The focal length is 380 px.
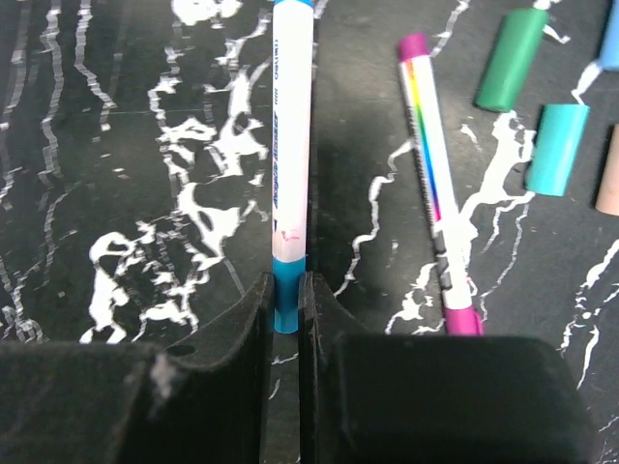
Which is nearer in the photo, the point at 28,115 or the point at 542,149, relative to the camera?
the point at 542,149

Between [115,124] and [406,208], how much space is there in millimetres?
123

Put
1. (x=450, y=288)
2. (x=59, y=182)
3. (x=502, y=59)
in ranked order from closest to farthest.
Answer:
(x=502, y=59) < (x=450, y=288) < (x=59, y=182)

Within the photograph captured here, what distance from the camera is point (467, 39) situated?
13.0 centimetres

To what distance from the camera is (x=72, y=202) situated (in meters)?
0.167

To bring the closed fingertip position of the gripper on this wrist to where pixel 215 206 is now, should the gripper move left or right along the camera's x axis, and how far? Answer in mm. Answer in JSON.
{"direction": "left", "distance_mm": 31}

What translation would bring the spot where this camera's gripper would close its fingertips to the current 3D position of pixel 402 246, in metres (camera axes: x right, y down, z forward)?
(0.045, -0.013, 0.003)

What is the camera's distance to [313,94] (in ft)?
0.465

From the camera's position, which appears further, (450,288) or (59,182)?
(59,182)

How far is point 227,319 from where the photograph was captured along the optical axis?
9.4cm

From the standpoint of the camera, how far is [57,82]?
154mm

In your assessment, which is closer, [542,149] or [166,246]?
[542,149]

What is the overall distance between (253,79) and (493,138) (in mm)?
91

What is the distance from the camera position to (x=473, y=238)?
5.80 inches

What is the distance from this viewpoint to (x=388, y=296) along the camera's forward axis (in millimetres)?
159

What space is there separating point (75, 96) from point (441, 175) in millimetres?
148

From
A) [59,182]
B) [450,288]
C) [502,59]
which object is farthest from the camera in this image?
[59,182]

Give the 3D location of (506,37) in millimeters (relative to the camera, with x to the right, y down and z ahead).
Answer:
(64, -65, 123)

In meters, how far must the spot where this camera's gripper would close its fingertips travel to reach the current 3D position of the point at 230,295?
0.035

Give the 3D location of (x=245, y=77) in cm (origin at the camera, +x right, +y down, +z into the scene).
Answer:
(-2.5, -6.0, 14.3)

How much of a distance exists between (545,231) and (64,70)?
20.0 centimetres

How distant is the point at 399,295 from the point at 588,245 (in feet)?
0.239

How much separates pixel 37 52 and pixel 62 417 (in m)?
0.175

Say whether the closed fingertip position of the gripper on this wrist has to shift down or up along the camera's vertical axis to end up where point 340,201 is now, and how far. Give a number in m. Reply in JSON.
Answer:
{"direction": "up", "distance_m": 0.030}

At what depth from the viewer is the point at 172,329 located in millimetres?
177

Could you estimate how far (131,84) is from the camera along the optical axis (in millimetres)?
150

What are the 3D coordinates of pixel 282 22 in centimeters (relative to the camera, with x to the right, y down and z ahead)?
(-0.9, -6.8, 12.0)
